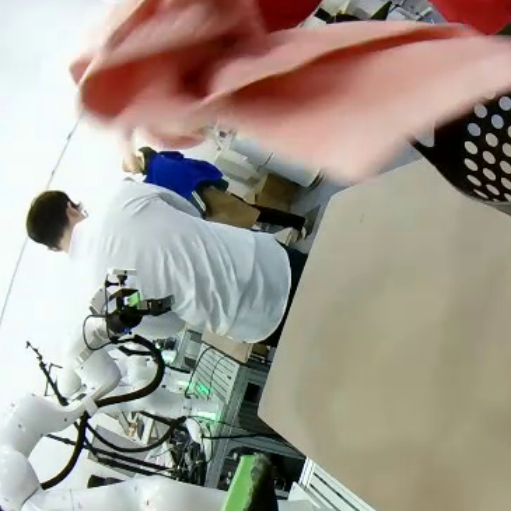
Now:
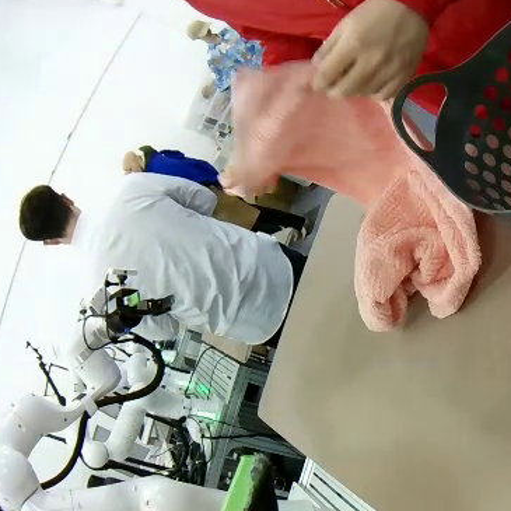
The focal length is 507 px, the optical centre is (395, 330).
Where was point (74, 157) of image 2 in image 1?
[74, 159]
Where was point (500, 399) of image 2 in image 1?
[501, 399]
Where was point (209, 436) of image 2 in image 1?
[209, 436]
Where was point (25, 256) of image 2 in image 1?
[25, 257]
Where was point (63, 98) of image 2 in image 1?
[63, 98]
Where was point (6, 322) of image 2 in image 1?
[5, 322]
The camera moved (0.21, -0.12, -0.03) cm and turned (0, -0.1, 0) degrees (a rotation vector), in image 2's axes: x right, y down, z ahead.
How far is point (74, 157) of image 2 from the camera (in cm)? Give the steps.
Match in image 1: (74, 159)
Lens distortion: too large to triangulate
Estimated depth ≈ 312.2 cm
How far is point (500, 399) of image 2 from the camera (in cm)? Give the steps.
Match in image 1: (501, 399)
Lens distortion: small
With the camera's turn undone = (501, 399) rotated by (0, 0.1, 0) degrees = (502, 399)
Disparity in x = 502 - 500 = 2 px, too small to triangulate
Estimated depth ≈ 56.2 cm
